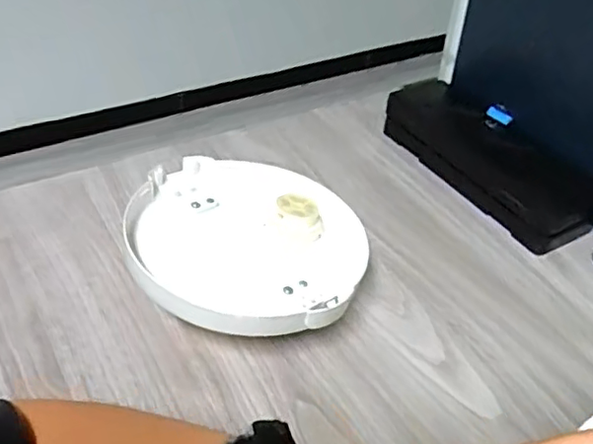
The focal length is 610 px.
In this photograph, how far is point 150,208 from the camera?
55.9 centimetres

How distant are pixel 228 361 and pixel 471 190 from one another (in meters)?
0.35

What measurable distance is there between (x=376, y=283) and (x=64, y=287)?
277 mm

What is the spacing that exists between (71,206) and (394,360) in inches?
13.38

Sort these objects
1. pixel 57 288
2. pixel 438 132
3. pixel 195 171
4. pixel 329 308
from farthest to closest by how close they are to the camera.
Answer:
pixel 438 132, pixel 195 171, pixel 57 288, pixel 329 308

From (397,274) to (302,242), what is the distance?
0.10 metres

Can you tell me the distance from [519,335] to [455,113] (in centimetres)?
29.3

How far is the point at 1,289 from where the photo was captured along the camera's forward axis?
1.696 feet

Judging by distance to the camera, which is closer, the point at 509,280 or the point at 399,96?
the point at 509,280

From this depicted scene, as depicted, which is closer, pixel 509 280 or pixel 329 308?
pixel 329 308

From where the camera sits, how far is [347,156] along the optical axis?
688 millimetres

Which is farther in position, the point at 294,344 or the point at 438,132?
the point at 438,132

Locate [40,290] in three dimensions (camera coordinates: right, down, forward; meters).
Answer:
(-0.220, 0.059, 0.516)

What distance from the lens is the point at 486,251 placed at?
615mm

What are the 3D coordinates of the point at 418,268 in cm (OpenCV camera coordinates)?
(11.5, 4.5, 58.8)

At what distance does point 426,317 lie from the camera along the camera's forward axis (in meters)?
0.54

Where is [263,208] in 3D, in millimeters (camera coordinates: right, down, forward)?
(-30, -12, 553)

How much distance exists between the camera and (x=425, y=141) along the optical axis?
2.411ft

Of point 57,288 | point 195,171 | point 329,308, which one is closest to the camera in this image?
point 329,308

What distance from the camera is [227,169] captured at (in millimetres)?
584

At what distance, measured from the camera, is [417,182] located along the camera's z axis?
0.69 metres

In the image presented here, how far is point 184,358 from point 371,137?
36.2 cm

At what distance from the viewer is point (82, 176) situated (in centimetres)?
61.7
